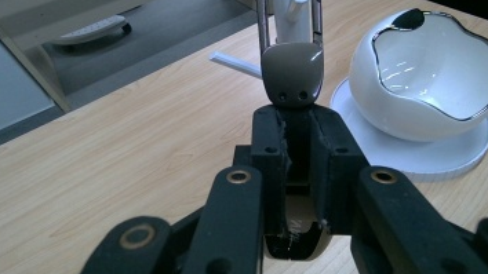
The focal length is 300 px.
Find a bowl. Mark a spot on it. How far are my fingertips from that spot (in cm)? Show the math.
Where the fingertips would meet: pixel (288, 132), depth ≈ 11.4 cm
Bowl: pixel (426, 77), depth ≈ 33.2 cm
Ahead = object depth - fingertip depth = 33.2 - 11.4 = 21.8 cm
Right of the fingertips ≈ 17.2 cm
Down from the fingertips ≈ -4.7 cm
Total distance = sqrt(ahead^2 + right^2 + down^2) = sqrt(21.8^2 + 17.2^2 + (-4.7)^2) = 28.2 cm
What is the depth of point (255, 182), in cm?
7.0
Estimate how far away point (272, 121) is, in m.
0.099
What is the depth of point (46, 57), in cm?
161.5
